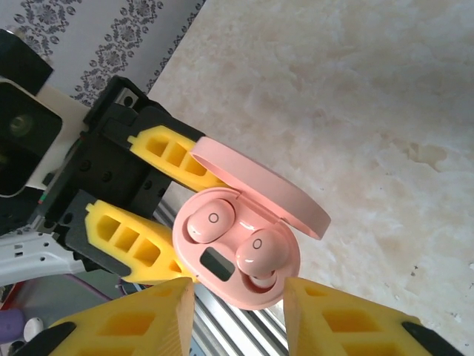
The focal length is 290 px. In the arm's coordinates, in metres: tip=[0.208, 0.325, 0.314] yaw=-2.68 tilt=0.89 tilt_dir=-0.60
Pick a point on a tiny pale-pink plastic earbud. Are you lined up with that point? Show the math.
Tiny pale-pink plastic earbud: at (262, 254)
Going straight down, the gripper lands at: (269, 287)
Offset right in the picture: about 0.001 m
Offset up in the picture: about 0.013 m
Picture right, in the arm's axes = (cos(yaw), sin(yaw)) = (cos(-2.68), sin(-2.68)) = (-0.895, -0.445)
Picture up, in the arm's axes = (-sin(yaw), cos(yaw)) = (0.445, -0.895)
Move = offset right * picture right + offset up * picture up = 0.001 * (-0.895, -0.445) + 0.013 * (0.445, -0.895) = (0.005, -0.012) m
Goal = tip + move = (0.208, 0.325) + (0.005, -0.012) = (0.213, 0.313) m
Distance to move = sqrt(0.005^2 + (-0.012)^2) = 0.013 m
Lined up (within 0.02 m)? 0.013 < 0.02, so yes
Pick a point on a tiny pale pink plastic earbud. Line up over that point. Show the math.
Tiny pale pink plastic earbud: at (215, 218)
Going straight down, the gripper lands at: (269, 287)
Offset right in the picture: about -0.020 m
Offset up in the picture: about 0.028 m
Picture right, in the arm's axes = (cos(yaw), sin(yaw)) = (cos(-2.68), sin(-2.68)) = (-0.895, -0.445)
Picture up, in the arm's axes = (-sin(yaw), cos(yaw)) = (0.445, -0.895)
Move = offset right * picture right + offset up * picture up = -0.020 * (-0.895, -0.445) + 0.028 * (0.445, -0.895) = (0.030, -0.016) m
Goal = tip + move = (0.208, 0.325) + (0.030, -0.016) = (0.238, 0.309) m
Distance to move = sqrt(0.030^2 + (-0.016)^2) = 0.034 m
Lined up to begin with (within 0.02 m)? 0.034 >= 0.02, so no
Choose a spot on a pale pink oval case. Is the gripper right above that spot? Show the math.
Pale pink oval case: at (215, 267)
Going straight down, the gripper lands at: (269, 287)
Offset right in the picture: about -0.021 m
Offset up in the picture: about 0.008 m
Picture right, in the arm's axes = (cos(yaw), sin(yaw)) = (cos(-2.68), sin(-2.68)) = (-0.895, -0.445)
Picture up, in the arm's axes = (-sin(yaw), cos(yaw)) = (0.445, -0.895)
Move = offset right * picture right + offset up * picture up = -0.021 * (-0.895, -0.445) + 0.008 * (0.445, -0.895) = (0.022, 0.002) m
Goal = tip + move = (0.208, 0.325) + (0.022, 0.002) = (0.230, 0.327) m
Distance to move = sqrt(0.022^2 + 0.002^2) = 0.022 m
Lined up (within 0.02 m)? 0.022 >= 0.02, so no
